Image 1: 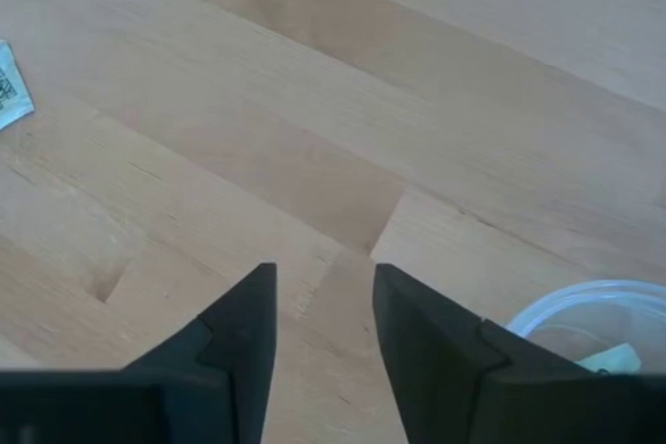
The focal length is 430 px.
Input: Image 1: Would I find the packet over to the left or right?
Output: Right.
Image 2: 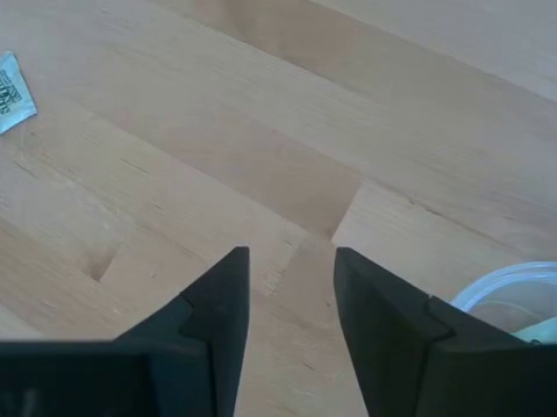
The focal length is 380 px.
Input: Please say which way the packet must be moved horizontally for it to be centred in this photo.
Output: Left.
